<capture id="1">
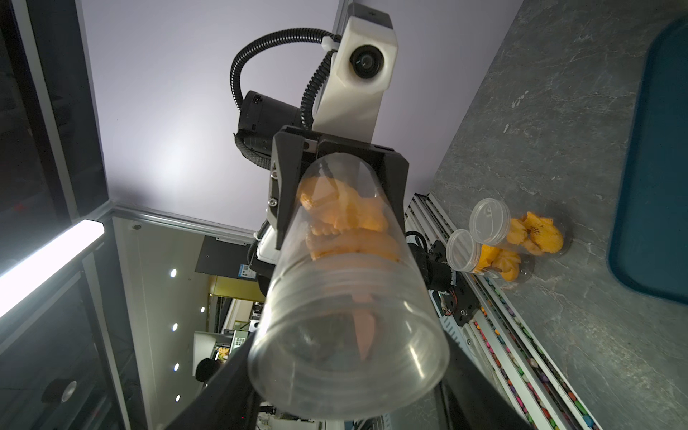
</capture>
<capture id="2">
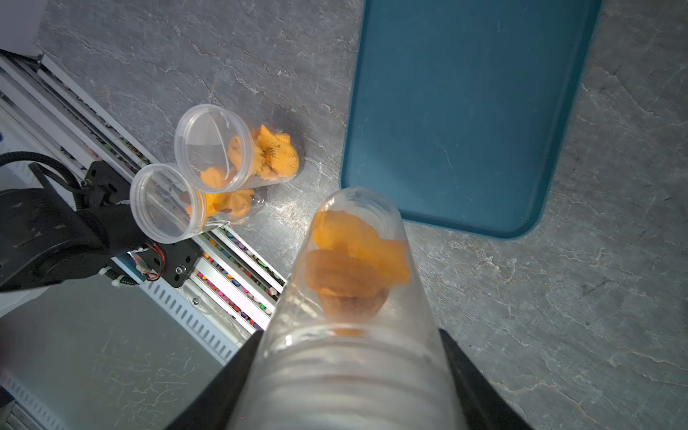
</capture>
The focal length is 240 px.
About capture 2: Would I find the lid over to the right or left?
Left.
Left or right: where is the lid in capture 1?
Right.
